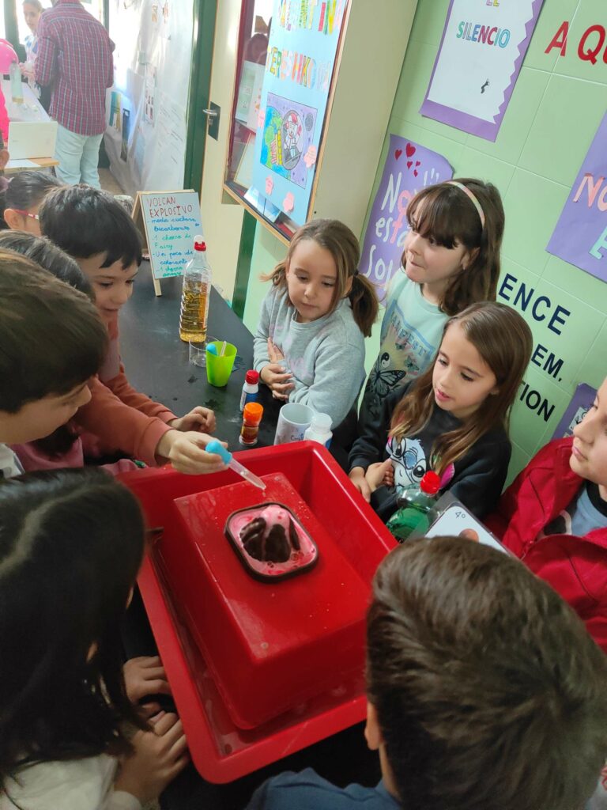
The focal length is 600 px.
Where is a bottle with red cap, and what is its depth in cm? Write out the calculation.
Position in the image: (195, 296)
Endpoints: (192, 341), (201, 236)
Span in the image = sqrt((201 - 192)^2 + (341 - 236)^2) = 105 px
Physical span ≈ 24.7 cm
Depth = focal length * physical span / span in the image = 600 * 24.7 / 105 = 141.1 cm
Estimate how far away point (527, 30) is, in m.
1.170
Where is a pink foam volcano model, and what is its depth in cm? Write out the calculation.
Position in the image: (270, 540)
Endpoints: (229, 516), (311, 564)
Span in the image = sqrt((311 - 229)^2 + (564 - 516)^2) = 95 px
Physical span ≈ 12.6 cm
Depth = focal length * physical span / span in the image = 600 * 12.6 / 95 = 79.6 cm
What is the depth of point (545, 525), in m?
0.980
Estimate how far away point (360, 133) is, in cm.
157.5
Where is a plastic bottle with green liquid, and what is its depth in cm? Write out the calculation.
Position in the image: (415, 507)
Endpoints: (396, 538), (435, 473)
Span in the image = sqrt((435 - 396)^2 + (538 - 473)^2) = 76 px
Physical span ≈ 12.7 cm
Depth = focal length * physical span / span in the image = 600 * 12.7 / 76 = 100.3 cm
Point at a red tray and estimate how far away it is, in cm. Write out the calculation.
Position in the image: (186, 655)
Endpoints: (225, 781), (278, 446)
Span in the image = sqrt((278 - 225)^2 + (781 - 446)^2) = 339 px
Physical span ≈ 42.6 cm
Depth = focal length * physical span / span in the image = 600 * 42.6 / 339 = 75.4 cm
